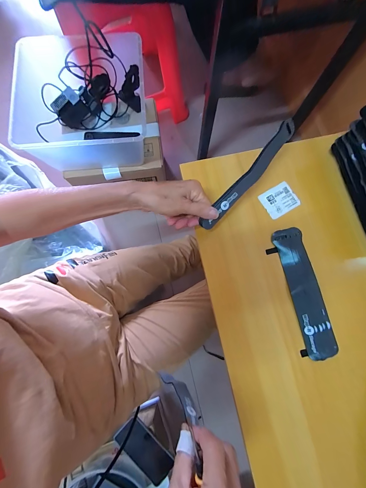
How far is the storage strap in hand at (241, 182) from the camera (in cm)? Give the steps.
Opposite edges: (293, 122), (203, 228)
Real size ≈ 20.0 cm
Apparent size = √((293 - 203)² + (228 - 122)²) = 139 px
Focal length ≈ 220 px
Distance = focal length × real size / apparent size = 220 × 20.0 / 139 = 31.7 cm
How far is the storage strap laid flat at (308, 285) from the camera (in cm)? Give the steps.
Opposite edges: (287, 228), (322, 360)
Real size ≈ 21.4 cm
Apparent size = √((322 - 287)² + (360 - 228)²) = 137 px
Distance = focal length × real size / apparent size = 220 × 21.4 / 137 = 34.4 cm
